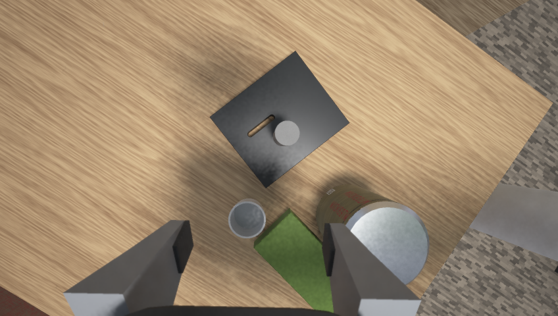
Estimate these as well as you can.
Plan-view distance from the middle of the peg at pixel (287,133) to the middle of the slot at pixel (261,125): 2.6 cm
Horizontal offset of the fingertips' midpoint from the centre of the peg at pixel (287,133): 5.9 cm
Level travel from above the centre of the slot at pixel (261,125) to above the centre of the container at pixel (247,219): 10.3 cm
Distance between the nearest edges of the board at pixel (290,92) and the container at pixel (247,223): 1.8 cm
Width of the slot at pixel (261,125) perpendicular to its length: 0.7 cm
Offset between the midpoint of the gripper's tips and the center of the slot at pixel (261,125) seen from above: 6.7 cm
